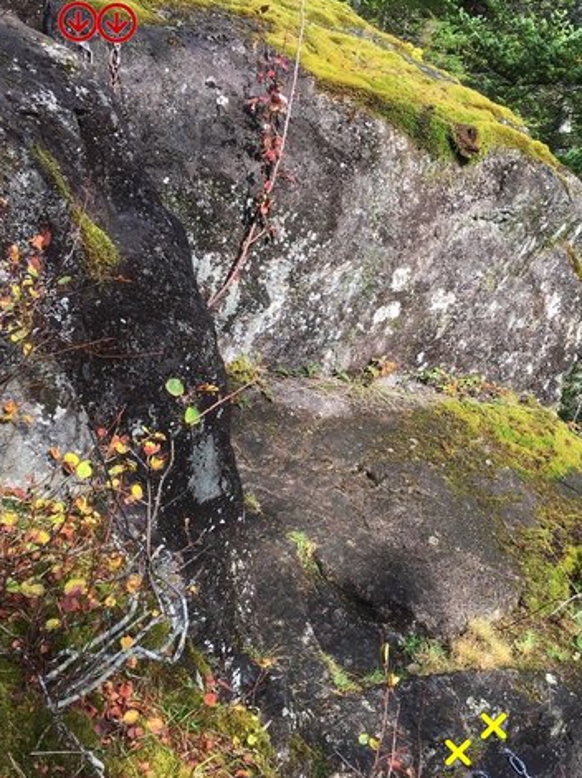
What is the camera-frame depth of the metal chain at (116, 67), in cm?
538.3
